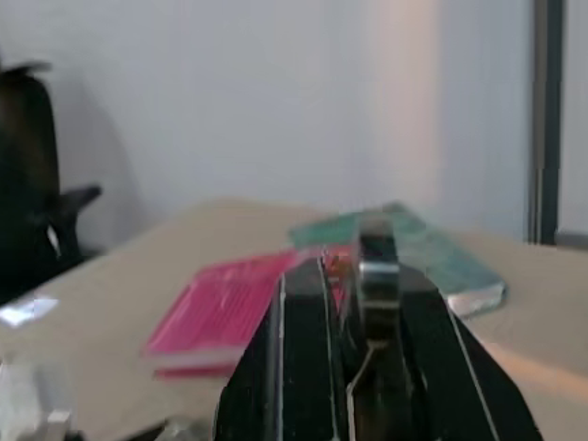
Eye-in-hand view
Input: Between the surface at (430, 328) and the surface at (463, 266), which is at greater depth? Reply in plain English.
Output: My answer is the surface at (463, 266).
Input: For the surface at (3, 320) and the surface at (57, 407), which is farther from the camera? Reply in plain English.
Output: The surface at (3, 320) is the more distant one.
Input: Range to the surface at (558, 183)? Reply in plain English.
Output: About 76.7 centimeters.
Input: How far off is the surface at (428, 150) from whoever took this picture? Reply in plain English.
Output: Roughly 88.4 centimeters from the viewpoint.
Input: So how far away from us is the surface at (520, 2) in this picture? Reply in plain English.
Output: 75.2 centimeters from the camera.
Input: how far between the surface at (57, 407) and the surface at (520, 2)
Reply in plain English.
Output: It's about 76.9 centimeters.
